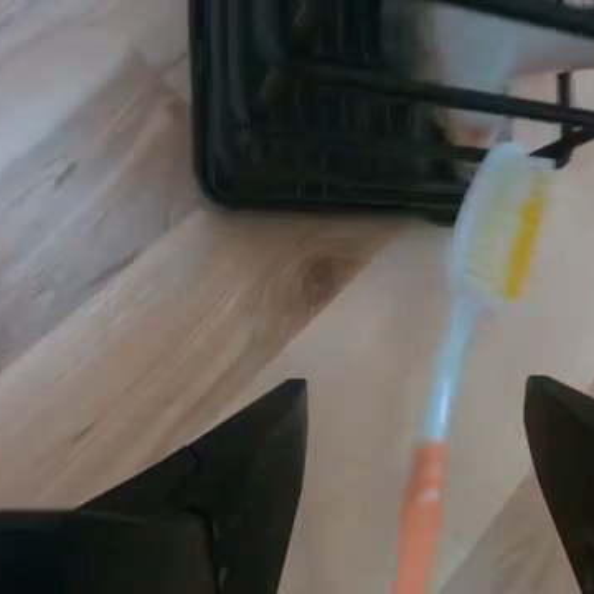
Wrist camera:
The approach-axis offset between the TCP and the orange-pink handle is 3.6 centimetres.
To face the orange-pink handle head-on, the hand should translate 0.5 centimetres right and 5.6 centimetres down.
